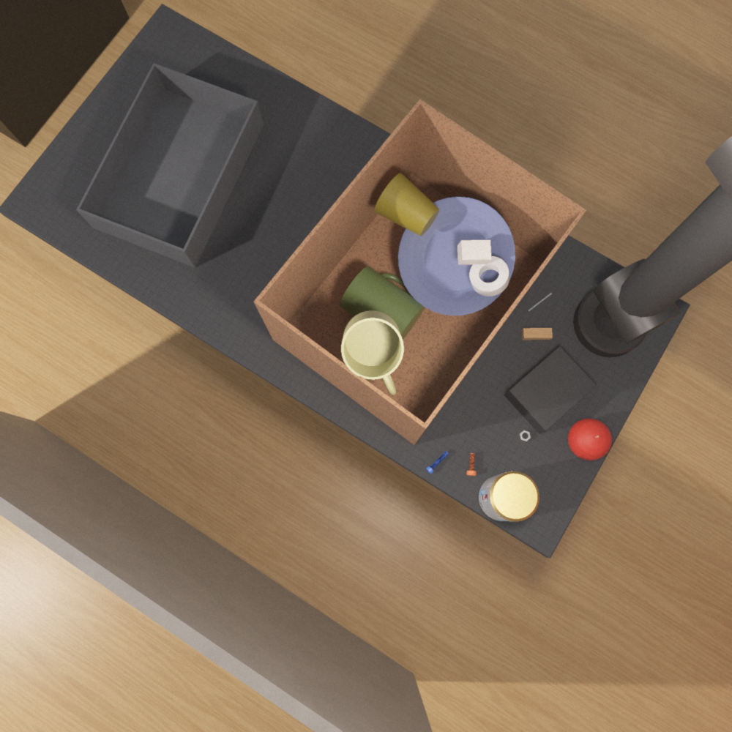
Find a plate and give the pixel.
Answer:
[440,258]

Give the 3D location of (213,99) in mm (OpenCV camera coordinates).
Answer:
(-276, -482, 1256)

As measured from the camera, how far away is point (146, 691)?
167.1cm

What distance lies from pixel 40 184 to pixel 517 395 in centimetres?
92.4

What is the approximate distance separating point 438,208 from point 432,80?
1.102 meters

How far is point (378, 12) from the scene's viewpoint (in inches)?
81.49

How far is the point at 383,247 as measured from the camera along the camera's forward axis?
1231mm

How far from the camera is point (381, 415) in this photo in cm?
111.2

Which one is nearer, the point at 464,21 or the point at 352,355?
the point at 352,355

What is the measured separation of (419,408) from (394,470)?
646 millimetres

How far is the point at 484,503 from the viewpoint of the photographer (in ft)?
3.574

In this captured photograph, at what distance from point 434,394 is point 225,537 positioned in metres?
0.833

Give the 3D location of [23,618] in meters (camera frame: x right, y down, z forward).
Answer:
(-0.839, 0.620, 1.705)

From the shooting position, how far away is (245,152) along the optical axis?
49.15 inches

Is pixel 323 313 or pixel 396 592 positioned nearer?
pixel 323 313

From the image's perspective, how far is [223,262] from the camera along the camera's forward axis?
48.30 inches

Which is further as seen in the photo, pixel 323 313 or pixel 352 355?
pixel 323 313

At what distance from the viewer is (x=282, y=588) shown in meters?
1.700
